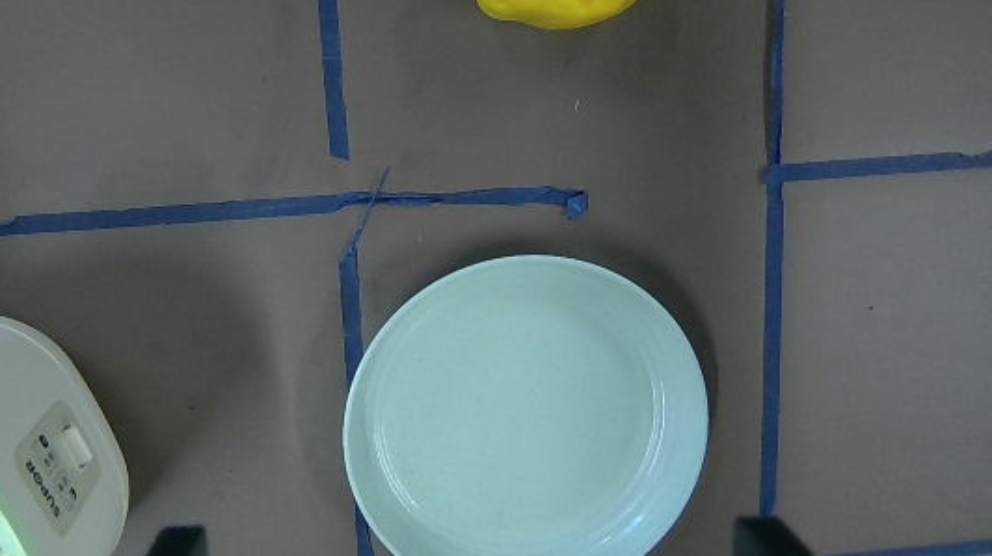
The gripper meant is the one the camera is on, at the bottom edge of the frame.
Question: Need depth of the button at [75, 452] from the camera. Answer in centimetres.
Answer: 39.6 centimeters

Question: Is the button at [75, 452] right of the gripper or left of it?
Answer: left

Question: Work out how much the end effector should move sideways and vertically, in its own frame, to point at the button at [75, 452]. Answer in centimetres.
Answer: 16.3 centimeters left; 6.7 centimeters down

